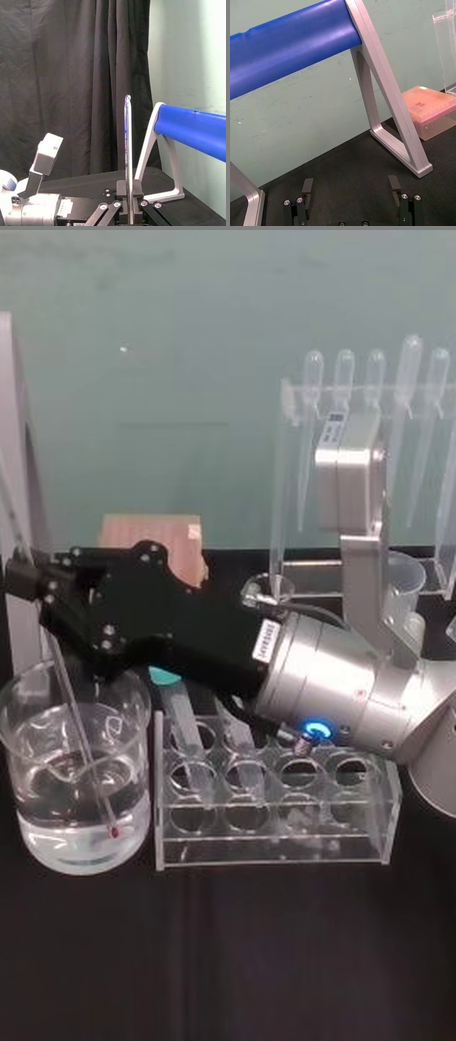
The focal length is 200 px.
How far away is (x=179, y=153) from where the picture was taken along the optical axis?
3.509 ft

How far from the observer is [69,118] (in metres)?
1.173

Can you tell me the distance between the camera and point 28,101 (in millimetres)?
1191

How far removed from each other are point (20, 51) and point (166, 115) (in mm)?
1030

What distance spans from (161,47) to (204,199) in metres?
0.841

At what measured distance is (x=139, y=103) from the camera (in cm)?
101.5

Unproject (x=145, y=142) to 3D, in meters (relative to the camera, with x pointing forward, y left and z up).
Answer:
(0.510, -0.083, -0.077)

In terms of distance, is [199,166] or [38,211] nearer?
[38,211]

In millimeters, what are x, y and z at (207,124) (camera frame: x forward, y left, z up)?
(335, -162, -19)

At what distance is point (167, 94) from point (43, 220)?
97.2cm

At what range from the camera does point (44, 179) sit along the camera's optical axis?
1.233 meters

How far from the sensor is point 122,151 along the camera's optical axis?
920mm

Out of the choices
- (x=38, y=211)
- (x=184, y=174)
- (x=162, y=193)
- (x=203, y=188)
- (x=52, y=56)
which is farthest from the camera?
(x=52, y=56)

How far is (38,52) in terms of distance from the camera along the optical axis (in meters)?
1.151

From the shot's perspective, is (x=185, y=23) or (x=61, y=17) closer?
(x=185, y=23)

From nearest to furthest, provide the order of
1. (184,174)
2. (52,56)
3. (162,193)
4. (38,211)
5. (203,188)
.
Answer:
(38,211) → (162,193) → (203,188) → (184,174) → (52,56)

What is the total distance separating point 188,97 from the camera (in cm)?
96.3

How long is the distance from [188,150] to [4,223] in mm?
885

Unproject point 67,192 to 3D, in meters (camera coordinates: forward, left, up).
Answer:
(0.609, 0.141, -0.245)

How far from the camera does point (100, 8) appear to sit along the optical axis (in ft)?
3.248

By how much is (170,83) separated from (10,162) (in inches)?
42.66

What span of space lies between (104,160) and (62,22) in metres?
0.811

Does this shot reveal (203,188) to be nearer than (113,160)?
Yes
